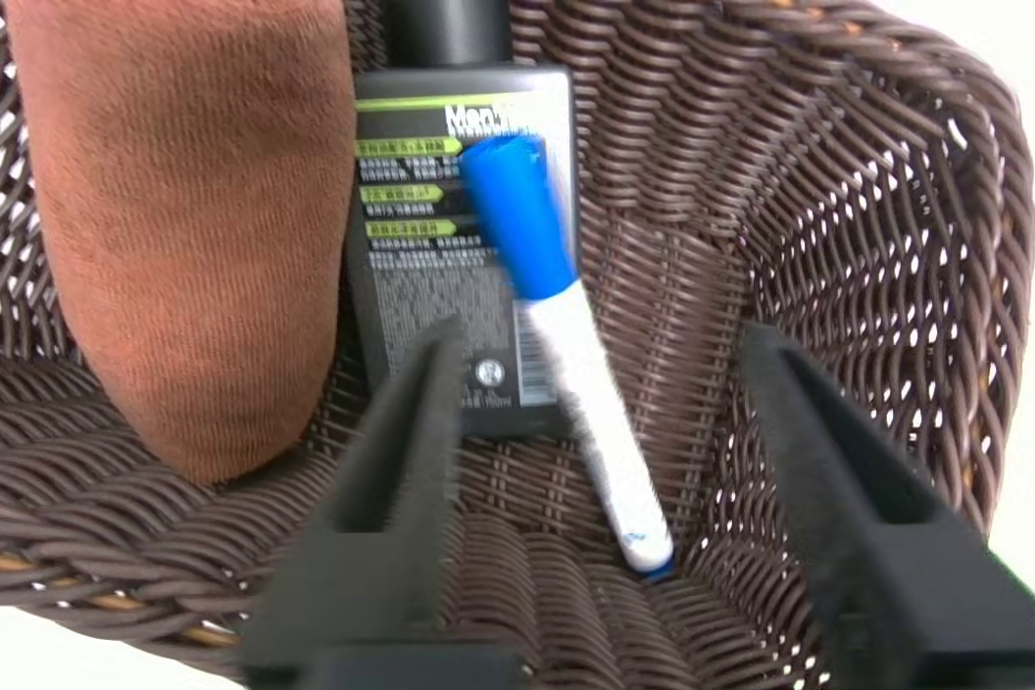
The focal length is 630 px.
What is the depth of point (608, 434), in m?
0.190
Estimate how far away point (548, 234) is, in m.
0.160
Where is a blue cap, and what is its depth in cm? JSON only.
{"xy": [502, 163], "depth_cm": 14.8}
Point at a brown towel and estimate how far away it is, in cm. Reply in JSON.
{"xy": [188, 91], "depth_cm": 10.6}
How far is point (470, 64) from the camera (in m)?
0.151
